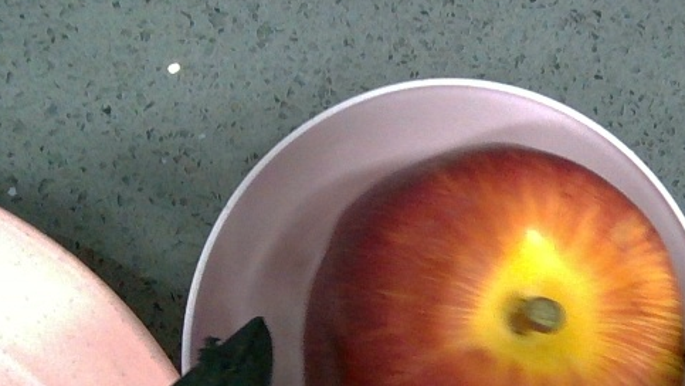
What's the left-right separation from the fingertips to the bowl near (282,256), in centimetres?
4.3 cm to the left, more or less.
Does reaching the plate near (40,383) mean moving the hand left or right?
Left, that's it.
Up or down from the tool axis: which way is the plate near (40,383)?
Go down.
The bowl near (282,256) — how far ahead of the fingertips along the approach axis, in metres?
0.034 m.
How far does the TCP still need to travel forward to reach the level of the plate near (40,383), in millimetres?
Something like 19 mm.
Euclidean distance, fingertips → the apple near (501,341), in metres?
About 0.010 m straight-line.
